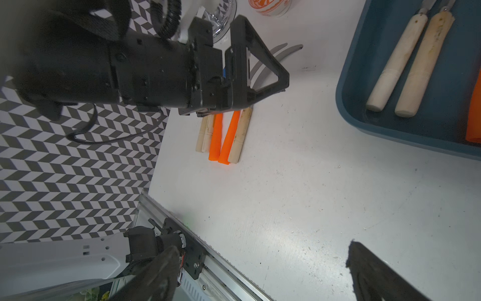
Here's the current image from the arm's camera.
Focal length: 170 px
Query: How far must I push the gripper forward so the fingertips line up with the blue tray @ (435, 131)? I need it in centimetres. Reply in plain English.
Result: Moving straight along its axis, the tool tip reaches the level of the blue tray @ (435, 131) after 14.8 centimetres.
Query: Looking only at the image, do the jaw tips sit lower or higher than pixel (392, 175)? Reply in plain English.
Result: The jaw tips are lower in the image.
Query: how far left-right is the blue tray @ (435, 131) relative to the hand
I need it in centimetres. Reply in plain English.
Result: Relative to the jaws, the side-to-side position of the blue tray @ (435, 131) is 23.9 centimetres to the right.
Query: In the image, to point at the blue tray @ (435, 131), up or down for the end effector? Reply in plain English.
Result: To point straight at the blue tray @ (435, 131), the robot's hand shifts in its camera picture up.
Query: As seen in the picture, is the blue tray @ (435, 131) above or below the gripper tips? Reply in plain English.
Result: In the picture, the blue tray @ (435, 131) is above the gripper tips.
